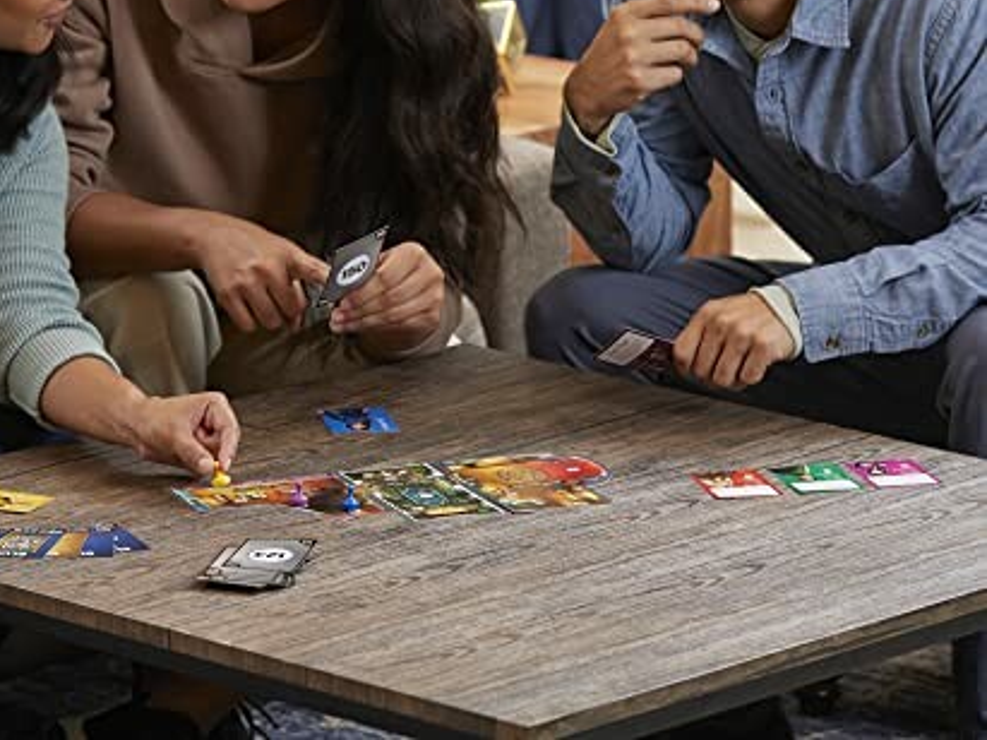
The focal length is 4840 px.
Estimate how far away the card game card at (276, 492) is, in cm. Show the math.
Edge pixels: (172, 493), (365, 494)
Physical size: about 17.0 cm
Size in pixels = sqrt((365 - 172)^2 + (494 - 493)^2) = 193 px
Distance = focal length * physical size / size in pixels = 4840 * 17.0 / 193 = 426.3 cm
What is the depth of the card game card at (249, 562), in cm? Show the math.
Edge pixels: (198, 579), (314, 540)
Physical size: about 10.0 cm
Size in pixels = sqrt((314 - 198)^2 + (579 - 540)^2) = 122 px
Distance = focal length * physical size / size in pixels = 4840 * 10.0 / 122 = 396.7 cm
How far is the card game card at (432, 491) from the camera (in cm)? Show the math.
Edge pixels: (344, 476), (501, 511)
Physical size: about 14.3 cm
Size in pixels = sqrt((501 - 344)^2 + (511 - 476)^2) = 161 px
Distance = focal length * physical size / size in pixels = 4840 * 14.3 / 161 = 429.9 cm
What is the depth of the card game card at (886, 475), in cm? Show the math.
Edge pixels: (847, 465), (938, 484)
Physical size: about 8.4 cm
Size in pixels = sqrt((938 - 847)^2 + (484 - 465)^2) = 93 px
Distance = focal length * physical size / size in pixels = 4840 * 8.4 / 93 = 437.2 cm
